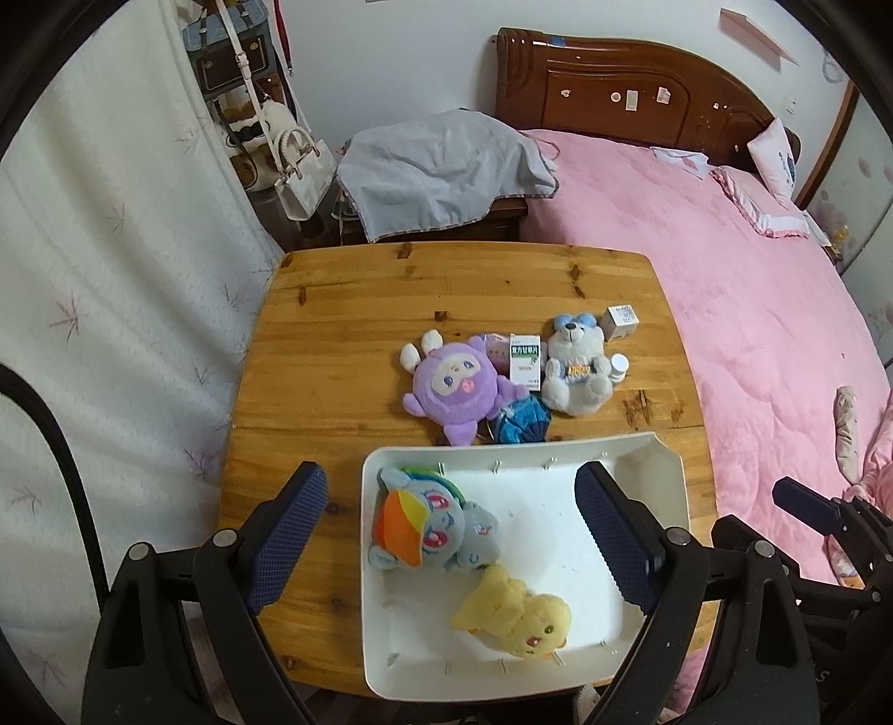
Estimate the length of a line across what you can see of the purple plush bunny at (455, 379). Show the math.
True span ~ 9.9 cm
Endpoints: (416, 415), (485, 354)
Apparent span = sqrt((485 - 416)**2 + (415 - 354)**2) = 92 px
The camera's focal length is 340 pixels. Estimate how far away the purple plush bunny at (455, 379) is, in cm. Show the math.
Depth = focal length * true span / apparent span = 340 * 9.9 / 92 = 36.6 cm
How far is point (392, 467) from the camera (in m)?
0.322
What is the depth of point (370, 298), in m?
0.480
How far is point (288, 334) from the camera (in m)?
0.456
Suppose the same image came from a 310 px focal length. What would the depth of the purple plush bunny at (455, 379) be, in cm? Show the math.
Depth = focal length * true span / apparent span = 310 * 9.9 / 92 = 33.4 cm
